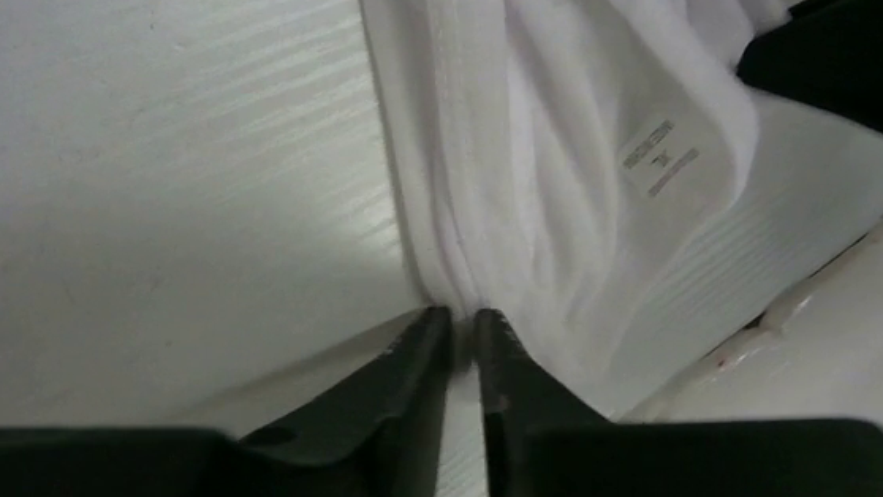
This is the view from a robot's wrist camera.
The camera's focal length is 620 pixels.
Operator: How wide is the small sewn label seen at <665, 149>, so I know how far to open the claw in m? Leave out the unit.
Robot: 0.021
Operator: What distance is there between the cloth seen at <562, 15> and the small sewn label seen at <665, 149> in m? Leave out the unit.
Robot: 0.046
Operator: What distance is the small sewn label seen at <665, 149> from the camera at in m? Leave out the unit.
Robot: 0.165
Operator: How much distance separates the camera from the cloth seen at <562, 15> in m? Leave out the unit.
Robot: 0.144
